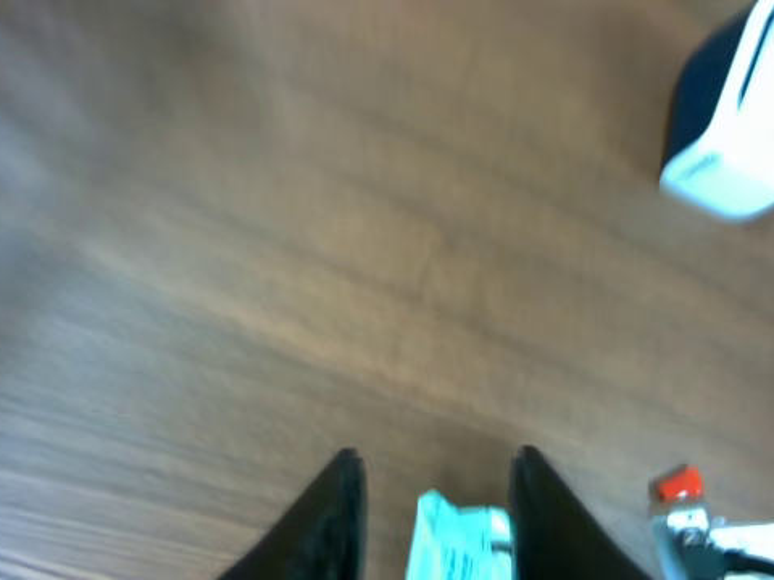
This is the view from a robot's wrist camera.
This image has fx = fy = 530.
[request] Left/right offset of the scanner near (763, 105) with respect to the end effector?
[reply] right: 0.211 m
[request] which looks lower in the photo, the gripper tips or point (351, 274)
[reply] the gripper tips
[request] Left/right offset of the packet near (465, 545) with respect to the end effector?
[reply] right: 0.013 m
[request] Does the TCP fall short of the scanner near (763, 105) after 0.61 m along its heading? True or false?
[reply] false
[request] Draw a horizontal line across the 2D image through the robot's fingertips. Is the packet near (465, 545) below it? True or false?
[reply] true
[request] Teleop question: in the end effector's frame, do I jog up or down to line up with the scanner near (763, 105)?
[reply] up
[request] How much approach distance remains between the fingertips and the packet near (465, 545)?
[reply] 0.106 m
